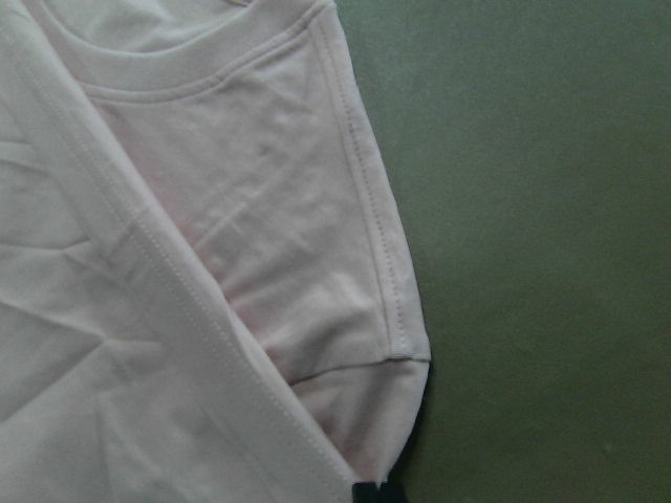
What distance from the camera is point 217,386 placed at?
0.165 m

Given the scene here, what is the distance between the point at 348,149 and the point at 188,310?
8.0 cm

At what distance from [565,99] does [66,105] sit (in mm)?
189

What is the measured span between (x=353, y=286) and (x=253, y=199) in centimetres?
4.9

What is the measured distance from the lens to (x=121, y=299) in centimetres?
17.9

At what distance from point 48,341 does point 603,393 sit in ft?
0.631

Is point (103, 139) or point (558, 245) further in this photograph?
point (103, 139)

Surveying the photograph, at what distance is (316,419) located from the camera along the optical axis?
162mm

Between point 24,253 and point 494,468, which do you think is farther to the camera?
point 24,253

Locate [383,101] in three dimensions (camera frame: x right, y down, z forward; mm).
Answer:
(17, -54, 175)

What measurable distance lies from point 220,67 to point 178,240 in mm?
70

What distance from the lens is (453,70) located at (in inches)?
6.79

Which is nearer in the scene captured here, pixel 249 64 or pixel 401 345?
pixel 401 345

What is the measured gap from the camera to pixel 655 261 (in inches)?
5.96

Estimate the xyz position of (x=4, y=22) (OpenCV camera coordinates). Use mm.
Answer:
(-142, -97, 205)

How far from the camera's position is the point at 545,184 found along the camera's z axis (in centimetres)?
16.1

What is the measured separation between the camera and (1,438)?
17.7 centimetres

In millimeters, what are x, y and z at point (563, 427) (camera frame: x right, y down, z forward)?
(70, 55, 149)

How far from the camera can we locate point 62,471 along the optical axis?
0.171 meters

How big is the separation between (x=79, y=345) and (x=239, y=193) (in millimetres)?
81

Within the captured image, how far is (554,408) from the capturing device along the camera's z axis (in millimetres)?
150
